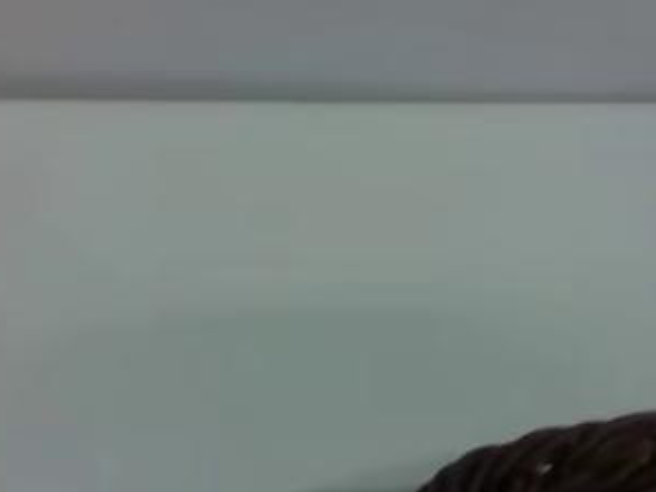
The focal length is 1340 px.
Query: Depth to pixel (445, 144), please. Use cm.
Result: About 46.9 cm from the camera.
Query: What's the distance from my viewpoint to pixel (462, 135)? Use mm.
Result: 474 mm.
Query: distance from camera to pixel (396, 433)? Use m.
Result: 0.391 m, roughly.
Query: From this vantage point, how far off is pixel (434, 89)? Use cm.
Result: The depth is 47.7 cm.
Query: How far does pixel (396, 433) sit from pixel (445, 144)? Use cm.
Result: About 12.1 cm.
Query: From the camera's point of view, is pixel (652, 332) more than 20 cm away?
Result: Yes.
